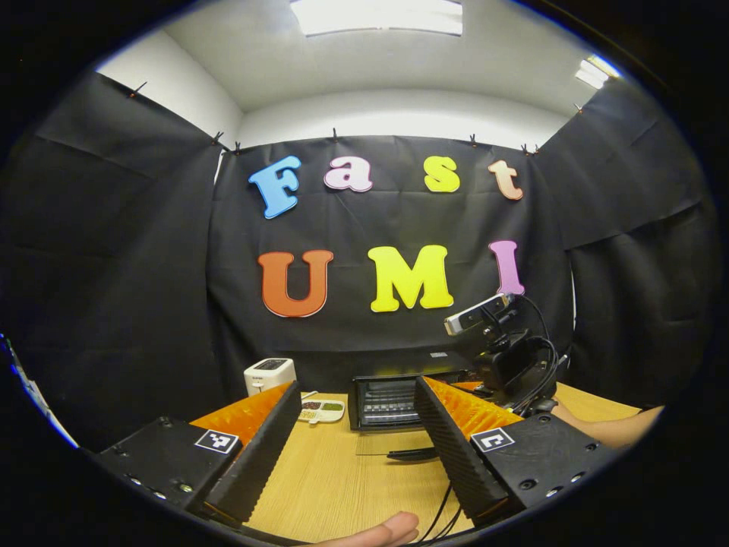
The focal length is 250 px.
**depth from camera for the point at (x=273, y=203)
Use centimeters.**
99.2 centimeters.

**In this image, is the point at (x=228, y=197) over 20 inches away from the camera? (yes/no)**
Yes.

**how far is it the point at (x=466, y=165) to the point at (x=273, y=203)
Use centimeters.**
101.1 centimeters.

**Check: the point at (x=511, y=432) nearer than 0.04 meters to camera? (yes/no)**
No.

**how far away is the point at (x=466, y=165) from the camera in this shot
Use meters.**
1.112 meters.

